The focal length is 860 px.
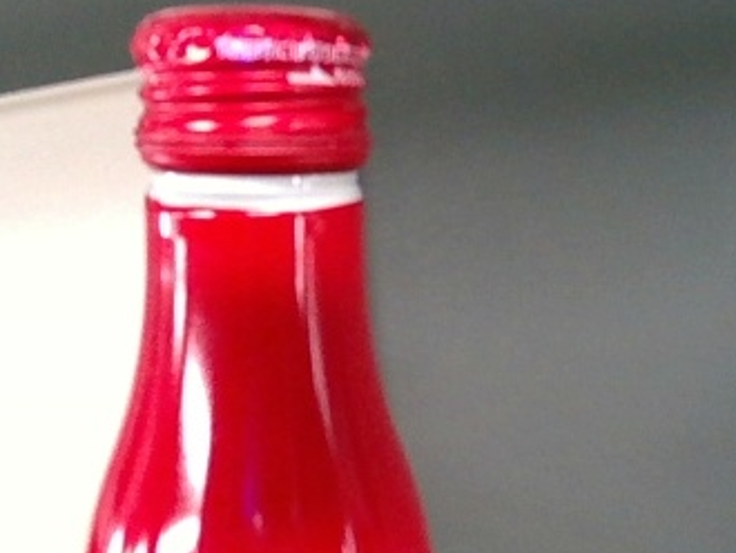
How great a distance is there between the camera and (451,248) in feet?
1.27

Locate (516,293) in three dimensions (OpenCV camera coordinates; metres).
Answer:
(0.064, 0.008, 0.383)

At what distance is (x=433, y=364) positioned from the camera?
39.1 centimetres

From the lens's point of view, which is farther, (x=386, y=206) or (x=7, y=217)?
(x=7, y=217)

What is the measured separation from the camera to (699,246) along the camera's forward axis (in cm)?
37.1

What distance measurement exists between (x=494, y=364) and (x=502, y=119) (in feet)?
0.35

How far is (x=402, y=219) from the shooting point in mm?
388

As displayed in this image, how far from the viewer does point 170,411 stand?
0.10 meters

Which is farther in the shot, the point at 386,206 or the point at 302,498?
the point at 386,206

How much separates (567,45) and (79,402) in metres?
0.28

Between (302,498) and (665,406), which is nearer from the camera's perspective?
(302,498)

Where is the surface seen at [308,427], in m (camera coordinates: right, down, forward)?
(-0.007, 0.017, 0.098)

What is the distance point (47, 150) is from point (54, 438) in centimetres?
14.3

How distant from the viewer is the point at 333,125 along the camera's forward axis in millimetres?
99

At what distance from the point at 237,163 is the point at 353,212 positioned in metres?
0.01

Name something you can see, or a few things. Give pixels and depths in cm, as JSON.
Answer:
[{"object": "bottle", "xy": [255, 507], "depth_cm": 9.5}]

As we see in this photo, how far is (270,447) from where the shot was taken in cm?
9.6

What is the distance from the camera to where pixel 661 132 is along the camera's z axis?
37.0cm
